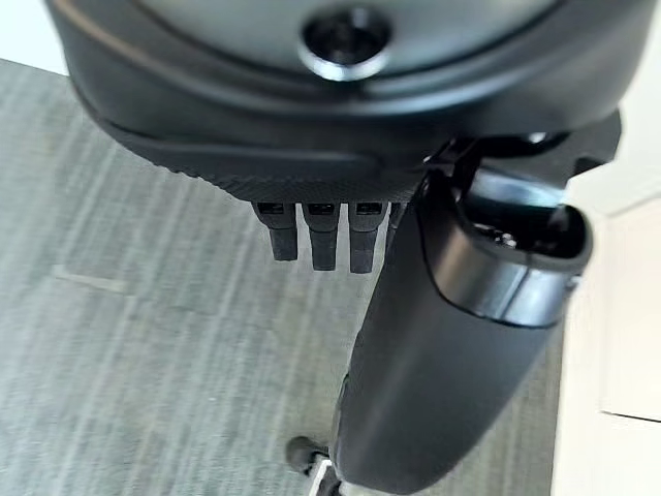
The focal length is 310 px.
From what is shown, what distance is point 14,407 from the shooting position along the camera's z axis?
0.537 metres

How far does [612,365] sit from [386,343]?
738mm

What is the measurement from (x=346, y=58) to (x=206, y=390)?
667mm

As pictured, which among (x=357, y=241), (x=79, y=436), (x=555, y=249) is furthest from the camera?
(x=79, y=436)

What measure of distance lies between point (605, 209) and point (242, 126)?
874mm

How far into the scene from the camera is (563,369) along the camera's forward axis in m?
0.689

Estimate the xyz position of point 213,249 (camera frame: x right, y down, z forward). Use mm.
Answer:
(-276, -27, 645)

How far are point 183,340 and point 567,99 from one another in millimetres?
679

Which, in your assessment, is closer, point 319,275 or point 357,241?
point 357,241

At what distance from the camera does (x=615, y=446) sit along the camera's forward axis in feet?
1.789

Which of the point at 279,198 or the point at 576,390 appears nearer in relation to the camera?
the point at 279,198

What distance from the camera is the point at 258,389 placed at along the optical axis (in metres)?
0.607

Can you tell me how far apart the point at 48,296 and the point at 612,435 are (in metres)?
1.060

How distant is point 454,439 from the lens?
0.244 feet

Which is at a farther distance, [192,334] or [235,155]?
[192,334]

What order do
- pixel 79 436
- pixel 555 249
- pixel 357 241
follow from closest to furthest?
1. pixel 555 249
2. pixel 357 241
3. pixel 79 436

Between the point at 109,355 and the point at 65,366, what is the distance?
0.074 meters

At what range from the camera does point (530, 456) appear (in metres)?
0.645

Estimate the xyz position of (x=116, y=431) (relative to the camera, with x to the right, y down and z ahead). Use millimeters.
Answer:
(-413, 302, 559)

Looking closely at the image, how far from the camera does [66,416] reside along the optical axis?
0.549m

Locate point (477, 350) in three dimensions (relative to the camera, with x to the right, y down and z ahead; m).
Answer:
(0.026, 0.017, 0.061)

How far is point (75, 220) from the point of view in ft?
2.007

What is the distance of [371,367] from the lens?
7.6 cm
